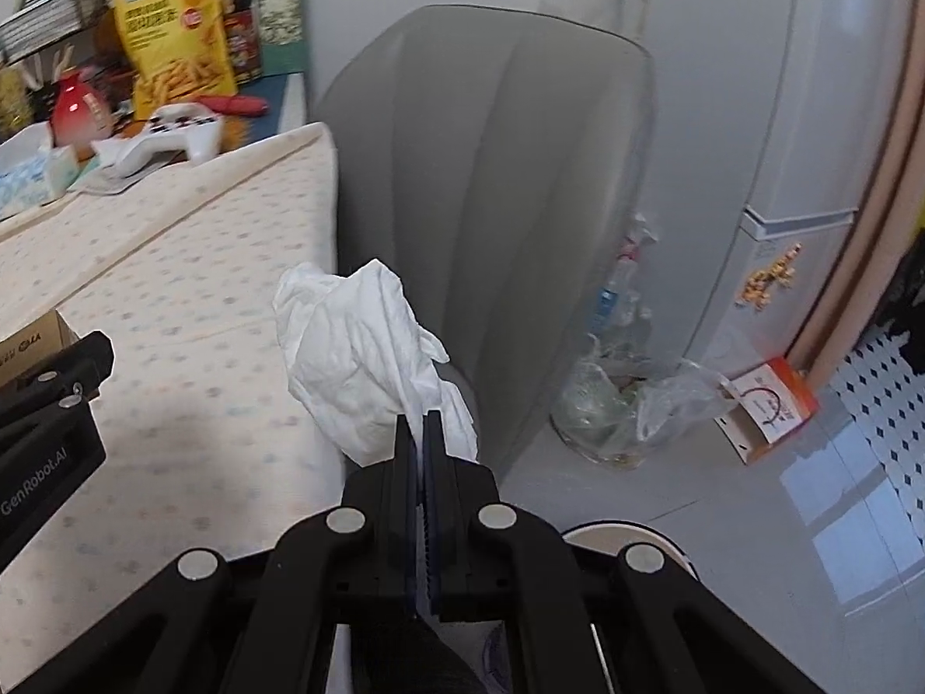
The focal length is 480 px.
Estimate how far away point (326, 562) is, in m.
0.067
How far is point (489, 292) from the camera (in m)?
0.563
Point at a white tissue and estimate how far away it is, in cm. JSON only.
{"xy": [357, 350], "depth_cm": 14.0}
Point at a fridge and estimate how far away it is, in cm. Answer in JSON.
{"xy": [776, 30], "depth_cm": 51.4}
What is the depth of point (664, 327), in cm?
103.2
